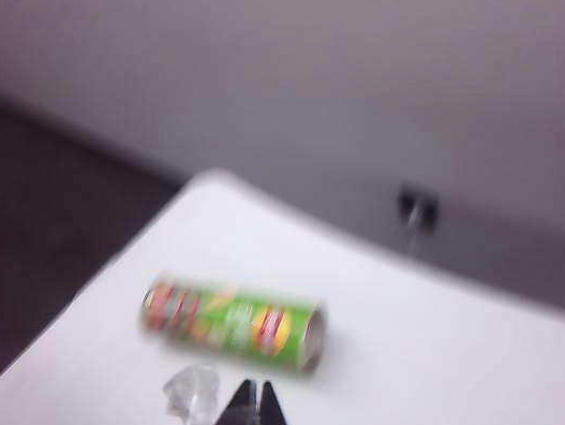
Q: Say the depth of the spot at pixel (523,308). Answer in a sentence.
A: It's 52.7 cm away.
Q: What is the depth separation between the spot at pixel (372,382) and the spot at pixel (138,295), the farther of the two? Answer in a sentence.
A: It's 16.5 cm deeper.
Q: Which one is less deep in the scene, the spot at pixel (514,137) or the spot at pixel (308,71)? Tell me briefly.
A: The spot at pixel (514,137), I think.
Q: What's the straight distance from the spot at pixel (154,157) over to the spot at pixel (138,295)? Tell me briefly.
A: Estimated: 109.9 cm.
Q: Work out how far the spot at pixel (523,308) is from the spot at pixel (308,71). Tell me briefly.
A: roughly 61.0 cm
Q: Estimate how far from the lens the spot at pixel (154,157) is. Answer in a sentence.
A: Its depth is about 170.5 cm.
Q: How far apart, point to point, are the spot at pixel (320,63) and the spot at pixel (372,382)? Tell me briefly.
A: Best guess: 61.3 cm.
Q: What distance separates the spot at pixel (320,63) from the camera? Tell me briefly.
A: About 91.7 cm from the camera.
